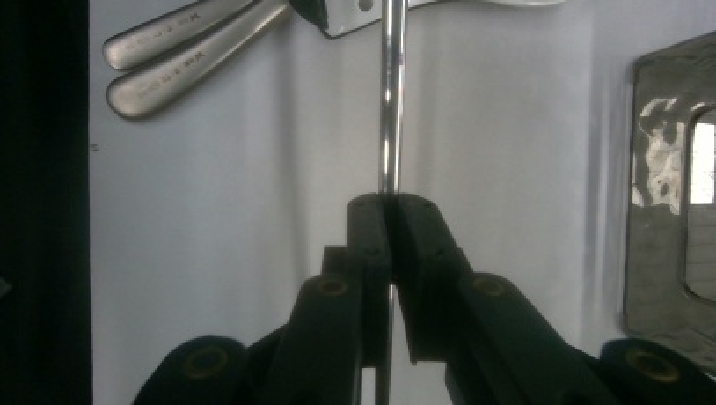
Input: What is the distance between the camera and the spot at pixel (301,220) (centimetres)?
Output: 16.5
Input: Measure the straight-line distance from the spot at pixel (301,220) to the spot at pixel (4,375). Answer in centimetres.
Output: 18.0
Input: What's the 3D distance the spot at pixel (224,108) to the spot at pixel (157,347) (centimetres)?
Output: 10.2
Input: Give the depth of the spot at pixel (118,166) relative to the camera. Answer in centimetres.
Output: 14.7
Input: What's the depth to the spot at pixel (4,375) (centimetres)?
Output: 19.5
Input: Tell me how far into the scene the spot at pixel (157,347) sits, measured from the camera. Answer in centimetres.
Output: 15.5
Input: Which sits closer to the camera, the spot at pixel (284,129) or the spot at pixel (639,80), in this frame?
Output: spot at pixel (284,129)
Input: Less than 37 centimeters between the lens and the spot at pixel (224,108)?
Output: yes
